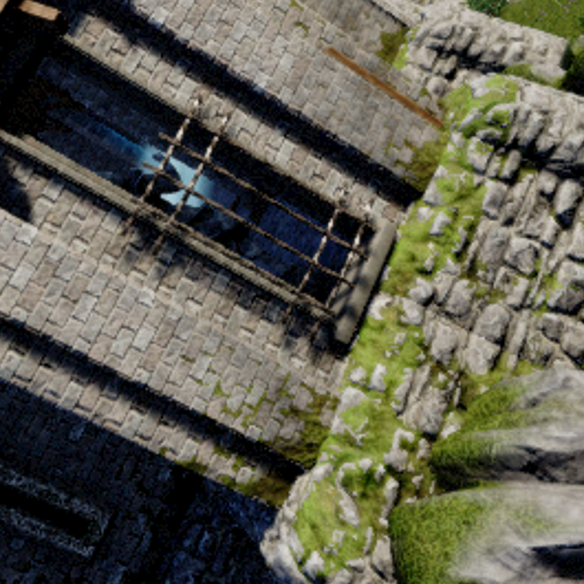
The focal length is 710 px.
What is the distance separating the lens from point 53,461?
10.7 metres

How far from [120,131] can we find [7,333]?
19.4m

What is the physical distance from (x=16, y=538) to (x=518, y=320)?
25.0ft

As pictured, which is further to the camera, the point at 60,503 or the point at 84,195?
the point at 60,503

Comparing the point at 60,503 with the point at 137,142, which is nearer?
the point at 60,503

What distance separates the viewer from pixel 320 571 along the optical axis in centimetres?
830

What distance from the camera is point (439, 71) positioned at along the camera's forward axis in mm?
13003

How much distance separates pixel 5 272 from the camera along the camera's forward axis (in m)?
7.47

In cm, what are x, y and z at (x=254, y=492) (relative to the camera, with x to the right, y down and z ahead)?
(-47, 228, 874)

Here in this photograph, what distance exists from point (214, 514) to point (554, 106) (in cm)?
778

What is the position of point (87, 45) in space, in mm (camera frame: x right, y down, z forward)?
(-2478, -2992, 8047)

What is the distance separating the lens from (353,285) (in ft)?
29.4

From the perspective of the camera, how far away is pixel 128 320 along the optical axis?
7985mm

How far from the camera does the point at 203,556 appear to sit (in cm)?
1108

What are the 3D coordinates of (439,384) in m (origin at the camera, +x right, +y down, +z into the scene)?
(1.81, 1.07, 9.13)

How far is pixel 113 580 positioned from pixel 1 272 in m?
5.66

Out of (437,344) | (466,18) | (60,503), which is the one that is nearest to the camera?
(437,344)

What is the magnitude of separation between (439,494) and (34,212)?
19.0 ft

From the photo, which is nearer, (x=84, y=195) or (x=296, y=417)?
(x=84, y=195)

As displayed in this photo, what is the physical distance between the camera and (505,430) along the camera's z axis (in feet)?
27.9

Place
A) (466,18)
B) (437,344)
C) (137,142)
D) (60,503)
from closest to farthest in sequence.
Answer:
(437,344)
(60,503)
(466,18)
(137,142)

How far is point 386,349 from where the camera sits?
908 centimetres

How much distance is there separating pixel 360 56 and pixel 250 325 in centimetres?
402
